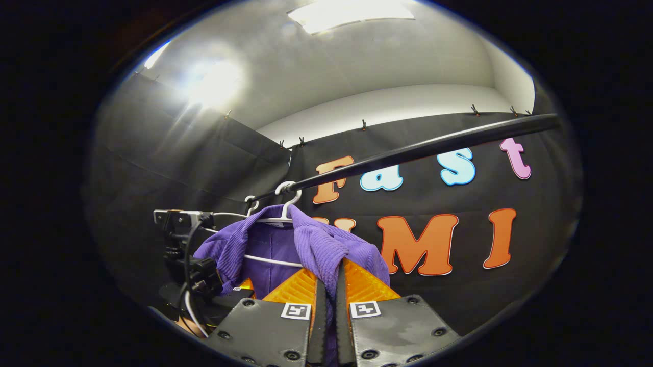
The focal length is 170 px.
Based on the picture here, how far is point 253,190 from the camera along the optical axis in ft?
3.515

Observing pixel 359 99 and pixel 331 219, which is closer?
pixel 331 219

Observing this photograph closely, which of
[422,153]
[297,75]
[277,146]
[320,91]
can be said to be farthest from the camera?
[320,91]

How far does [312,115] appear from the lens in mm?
2204

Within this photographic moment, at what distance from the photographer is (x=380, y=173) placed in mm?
871

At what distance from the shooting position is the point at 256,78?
1662 mm

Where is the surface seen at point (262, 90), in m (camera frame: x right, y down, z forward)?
(-0.986, -1.651, 1.905)

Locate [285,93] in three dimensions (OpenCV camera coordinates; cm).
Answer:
(-64.2, -161.0, 202.0)

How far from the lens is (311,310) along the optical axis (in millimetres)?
63

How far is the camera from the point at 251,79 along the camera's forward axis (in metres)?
1.659

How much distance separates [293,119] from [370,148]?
194.9cm

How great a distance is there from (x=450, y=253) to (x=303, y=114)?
2.644 meters

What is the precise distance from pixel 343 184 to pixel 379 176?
0.227 m

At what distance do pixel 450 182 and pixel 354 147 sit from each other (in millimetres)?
668

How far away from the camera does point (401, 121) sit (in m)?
0.936

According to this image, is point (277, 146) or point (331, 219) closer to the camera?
point (331, 219)

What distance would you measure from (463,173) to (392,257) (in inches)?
22.66

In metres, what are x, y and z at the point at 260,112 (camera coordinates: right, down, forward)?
(-1.148, -1.454, 2.356)

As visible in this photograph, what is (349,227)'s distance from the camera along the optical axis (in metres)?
0.834

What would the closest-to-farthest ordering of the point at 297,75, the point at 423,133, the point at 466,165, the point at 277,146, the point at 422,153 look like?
the point at 422,153 < the point at 466,165 < the point at 423,133 < the point at 277,146 < the point at 297,75

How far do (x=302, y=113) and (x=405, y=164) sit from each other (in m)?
2.168

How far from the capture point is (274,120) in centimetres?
262.1

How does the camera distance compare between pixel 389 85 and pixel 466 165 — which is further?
pixel 389 85
